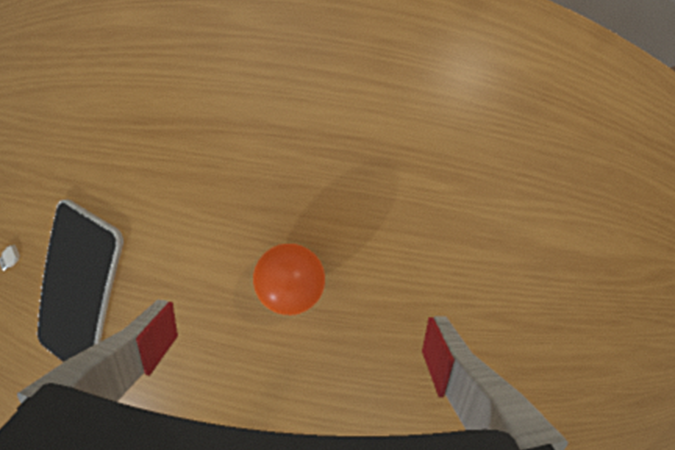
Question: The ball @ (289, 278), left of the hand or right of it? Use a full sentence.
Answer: Aligning the TCP with the ball @ (289, 278) requires a shift to the left.

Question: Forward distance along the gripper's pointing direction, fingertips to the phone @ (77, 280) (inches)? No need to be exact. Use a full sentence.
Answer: Along the gripper's pointing direction, the phone @ (77, 280) lies ahead of the fingertips by 4 inches.

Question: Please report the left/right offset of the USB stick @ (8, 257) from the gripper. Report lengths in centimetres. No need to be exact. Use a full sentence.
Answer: To line the gripper up with the USB stick @ (8, 257), it needs to move 28 centimetres left.

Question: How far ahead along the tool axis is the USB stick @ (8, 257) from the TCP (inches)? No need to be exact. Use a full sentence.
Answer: Projected onto the approach axis, the distance from the fingertips to the USB stick @ (8, 257) comes to 4 inches.

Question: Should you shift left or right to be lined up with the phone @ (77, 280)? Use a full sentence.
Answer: From the hand's current position, the phone @ (77, 280) is to the left.

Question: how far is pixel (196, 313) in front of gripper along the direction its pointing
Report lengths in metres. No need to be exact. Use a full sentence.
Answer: The gripper's remaining advance to be level with pixel (196, 313) is 0.10 metres.

